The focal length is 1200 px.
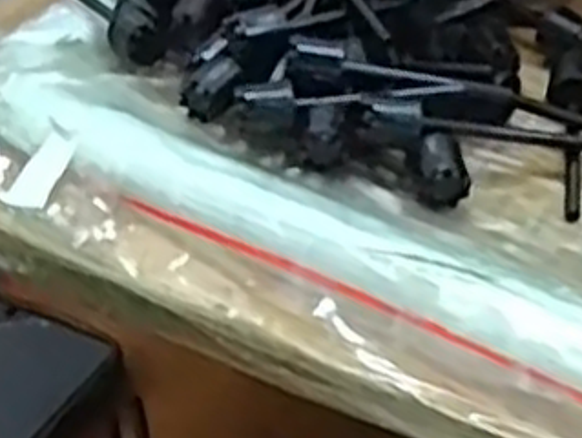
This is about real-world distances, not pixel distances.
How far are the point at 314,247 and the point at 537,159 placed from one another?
0.082 meters

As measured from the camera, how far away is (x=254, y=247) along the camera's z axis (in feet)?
0.999

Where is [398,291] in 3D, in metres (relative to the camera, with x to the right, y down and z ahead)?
(0.025, 0.017, 0.282)

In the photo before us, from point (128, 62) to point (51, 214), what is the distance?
6.3 cm

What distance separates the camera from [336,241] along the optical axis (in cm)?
29.3

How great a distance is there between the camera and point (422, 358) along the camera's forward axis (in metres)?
0.276

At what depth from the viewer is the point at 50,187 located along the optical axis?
336 mm

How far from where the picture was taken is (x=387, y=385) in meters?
0.276

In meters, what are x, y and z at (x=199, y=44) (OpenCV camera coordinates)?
(-0.027, -0.052, 0.358)

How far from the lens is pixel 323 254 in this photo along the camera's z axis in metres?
0.295

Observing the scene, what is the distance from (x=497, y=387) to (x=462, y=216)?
6.8 centimetres

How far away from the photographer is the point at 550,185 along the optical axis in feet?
1.091

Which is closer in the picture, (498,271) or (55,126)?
(498,271)

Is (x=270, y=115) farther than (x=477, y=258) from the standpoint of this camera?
Yes

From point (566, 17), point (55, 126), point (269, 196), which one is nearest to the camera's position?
point (269, 196)

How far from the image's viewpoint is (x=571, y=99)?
35.3 cm

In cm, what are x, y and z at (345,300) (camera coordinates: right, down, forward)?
(1.3, 2.0, 28.8)

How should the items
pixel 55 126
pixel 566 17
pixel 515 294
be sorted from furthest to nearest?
pixel 566 17
pixel 55 126
pixel 515 294

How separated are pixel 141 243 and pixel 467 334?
0.094 m

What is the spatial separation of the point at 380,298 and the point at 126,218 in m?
0.078

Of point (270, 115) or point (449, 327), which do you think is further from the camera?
point (270, 115)

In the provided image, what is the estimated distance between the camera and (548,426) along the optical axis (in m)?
0.258
